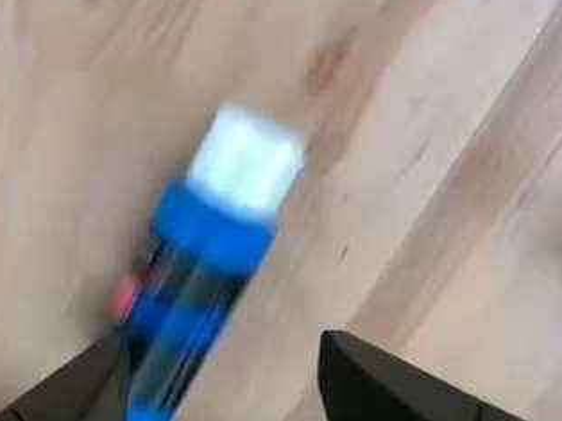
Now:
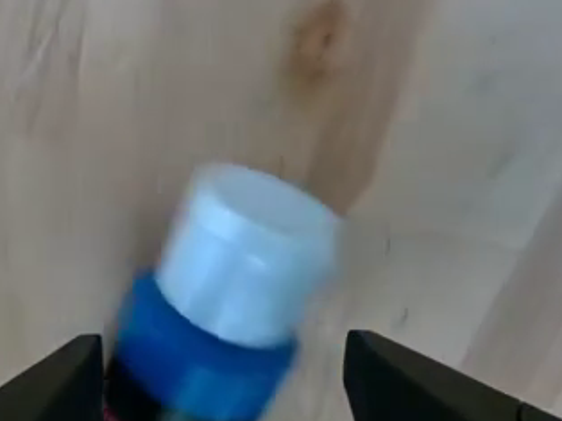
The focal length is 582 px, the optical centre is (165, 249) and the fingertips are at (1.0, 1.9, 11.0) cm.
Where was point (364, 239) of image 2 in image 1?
[334, 192]
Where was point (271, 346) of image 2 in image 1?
[264, 225]
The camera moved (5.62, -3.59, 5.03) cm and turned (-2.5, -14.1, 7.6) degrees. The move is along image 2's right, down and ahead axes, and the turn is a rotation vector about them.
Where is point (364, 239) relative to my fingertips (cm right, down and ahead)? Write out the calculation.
Same point in image 1: (334, 192)
Lens distortion: small
Without the rotation = (334, 192) rotated by (2.5, 14.1, -7.6) degrees = (494, 124)
Parallax in x = 494 − 364 = 130 px
Pixels from centre = 494 − 165 = 329 px
Depth = (focal length × move right − pixels from centre × move ahead) ÷ parallax = (582 × 5.62 − 329 × 5.03) ÷ 130 = (3270.84 − 1654.87) ÷ 130 = 1615.97 ÷ 130 = 12.4 cm
Right of the camera = (x − centre x) × depth ÷ focal length = (364 − 165) × 12.4 ÷ 582 = 4.2 cm
Down from the camera = (y − centre y) × depth ÷ focal length = (239 − 249) × 12.4 ÷ 582 = -0.2 cm
From the fingertips = (right, down, depth) − fingertips = (4.2, -0.2, 12.4) − (1.0, 1.9, 11.0) = (3.2, -2.1, 1.4) cm
If I closed now, would that point be between the fingertips? no
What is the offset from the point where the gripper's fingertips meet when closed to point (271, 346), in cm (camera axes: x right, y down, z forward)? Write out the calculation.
Same point in image 1: (264, 225)
Lens distortion: small
Without the rotation = (264, 225) rotated by (2.5, 14.1, -7.6) degrees = (415, 173)
Parallax in y = 173 − 346 = -173 px
Pixels from centre = 173 − 249 = -76 px
Depth = (focal length × move down − pixels from centre × move ahead) ÷ parallax = (582 × (-3.59) − (-76) × 5.03) ÷ (-173) = (-2089.38 − (-382.28)) ÷ (-173) = -1707.1 ÷ (-173) = 9.9 cm
Right of the camera = (x − centre x) × depth ÷ focal length = (271 − 165) × 9.9 ÷ 582 = 1.8 cm
Down from the camera = (y − centre y) × depth ÷ focal length = (346 − 249) × 9.9 ÷ 582 = 1.7 cm
From the fingertips = (right, down, depth) − fingertips = (1.8, 1.7, 9.9) − (1.0, 1.9, 11.0) = (0.8, -0.2, -1.1) cm
If I closed now, would that point be between the fingertips? yes
